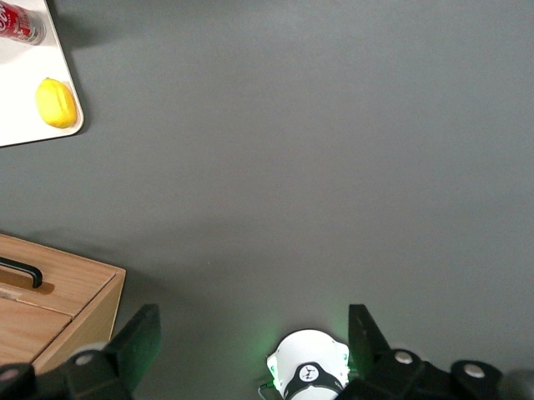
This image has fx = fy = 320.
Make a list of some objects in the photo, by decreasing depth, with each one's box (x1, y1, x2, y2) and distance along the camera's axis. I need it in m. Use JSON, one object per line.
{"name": "white tray", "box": [0, 0, 83, 147], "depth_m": 0.551}
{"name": "yellow lemon", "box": [35, 78, 77, 128], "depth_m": 0.539}
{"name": "wooden drawer cabinet", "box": [0, 234, 125, 373], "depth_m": 0.528}

